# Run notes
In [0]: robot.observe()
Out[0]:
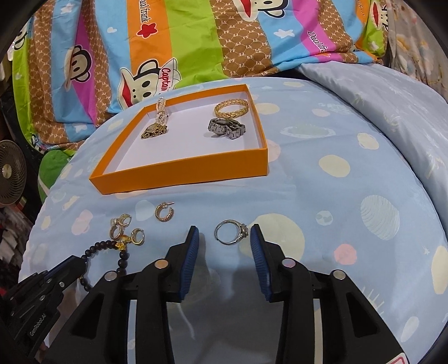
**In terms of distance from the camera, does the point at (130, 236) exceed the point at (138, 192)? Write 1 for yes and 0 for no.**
0

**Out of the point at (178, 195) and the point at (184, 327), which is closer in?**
point at (184, 327)

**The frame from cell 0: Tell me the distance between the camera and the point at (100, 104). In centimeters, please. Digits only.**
44

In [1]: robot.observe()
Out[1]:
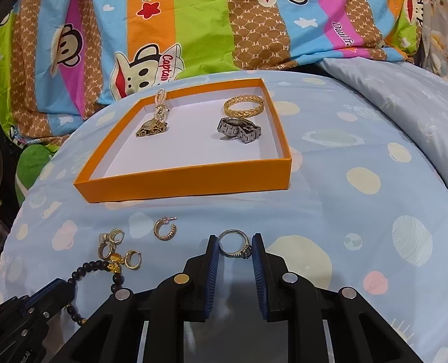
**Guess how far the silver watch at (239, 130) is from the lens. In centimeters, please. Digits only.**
20

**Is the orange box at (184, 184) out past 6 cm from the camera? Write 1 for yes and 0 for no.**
1

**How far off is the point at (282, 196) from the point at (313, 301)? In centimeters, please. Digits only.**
9

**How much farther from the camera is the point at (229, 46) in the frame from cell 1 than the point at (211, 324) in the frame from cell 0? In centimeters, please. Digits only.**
32

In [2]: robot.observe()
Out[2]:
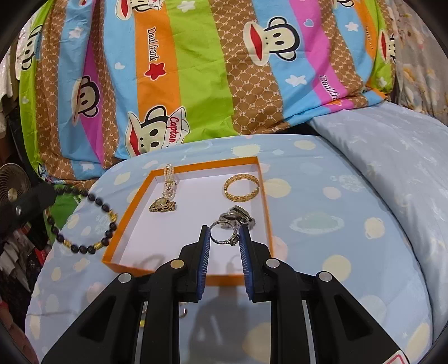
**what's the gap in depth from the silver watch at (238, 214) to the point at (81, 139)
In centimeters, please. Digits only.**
25

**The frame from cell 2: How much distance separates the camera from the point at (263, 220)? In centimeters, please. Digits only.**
22

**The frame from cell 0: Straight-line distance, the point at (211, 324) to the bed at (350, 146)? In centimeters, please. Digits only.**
22

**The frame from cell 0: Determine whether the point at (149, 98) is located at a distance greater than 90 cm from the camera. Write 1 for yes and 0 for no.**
0

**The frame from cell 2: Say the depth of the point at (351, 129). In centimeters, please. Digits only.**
30

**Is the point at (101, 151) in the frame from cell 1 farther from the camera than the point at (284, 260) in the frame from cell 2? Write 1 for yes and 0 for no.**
1

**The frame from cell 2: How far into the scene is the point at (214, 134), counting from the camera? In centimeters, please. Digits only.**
44

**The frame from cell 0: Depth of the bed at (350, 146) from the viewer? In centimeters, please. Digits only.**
16

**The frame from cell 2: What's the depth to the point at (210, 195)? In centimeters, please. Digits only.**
28

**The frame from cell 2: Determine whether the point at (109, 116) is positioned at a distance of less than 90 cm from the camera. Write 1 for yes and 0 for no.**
1

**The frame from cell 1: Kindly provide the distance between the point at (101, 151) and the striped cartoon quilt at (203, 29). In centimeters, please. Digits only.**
40

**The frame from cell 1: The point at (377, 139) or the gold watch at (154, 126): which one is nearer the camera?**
point at (377, 139)

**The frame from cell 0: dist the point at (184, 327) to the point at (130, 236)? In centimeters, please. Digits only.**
9

